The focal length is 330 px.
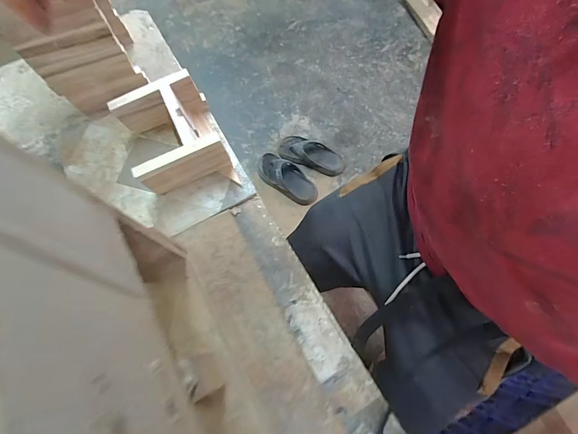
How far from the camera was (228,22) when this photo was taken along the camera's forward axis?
5.157 feet

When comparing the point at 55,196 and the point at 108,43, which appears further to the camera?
the point at 108,43

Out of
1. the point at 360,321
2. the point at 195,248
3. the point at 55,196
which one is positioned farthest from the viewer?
the point at 360,321

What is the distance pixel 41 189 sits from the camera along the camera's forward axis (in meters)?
0.23

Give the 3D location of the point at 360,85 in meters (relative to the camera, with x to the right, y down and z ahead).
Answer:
(0.320, -0.587, 1.457)

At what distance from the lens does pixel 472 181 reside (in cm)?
25.9

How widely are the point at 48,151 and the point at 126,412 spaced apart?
0.64 m

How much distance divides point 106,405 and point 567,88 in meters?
0.29

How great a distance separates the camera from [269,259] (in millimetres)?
578

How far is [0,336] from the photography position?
14.0cm

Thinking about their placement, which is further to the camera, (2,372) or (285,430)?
(285,430)

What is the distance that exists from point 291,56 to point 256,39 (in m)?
0.19

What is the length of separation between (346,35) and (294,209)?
908mm

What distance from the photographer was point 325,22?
1.58 meters

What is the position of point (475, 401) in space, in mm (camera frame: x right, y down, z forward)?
(313, 308, 543)

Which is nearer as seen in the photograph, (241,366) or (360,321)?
(241,366)

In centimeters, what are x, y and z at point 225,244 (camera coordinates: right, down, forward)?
(-11.2, 4.8, 58.2)

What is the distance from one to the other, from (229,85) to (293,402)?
4.346ft

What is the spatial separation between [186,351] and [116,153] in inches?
15.81

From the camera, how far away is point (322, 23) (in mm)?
1582

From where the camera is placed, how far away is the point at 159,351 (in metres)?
0.27

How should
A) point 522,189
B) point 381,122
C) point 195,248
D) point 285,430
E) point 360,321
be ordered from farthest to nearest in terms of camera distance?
point 381,122 → point 360,321 → point 195,248 → point 285,430 → point 522,189

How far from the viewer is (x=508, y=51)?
19.4 centimetres
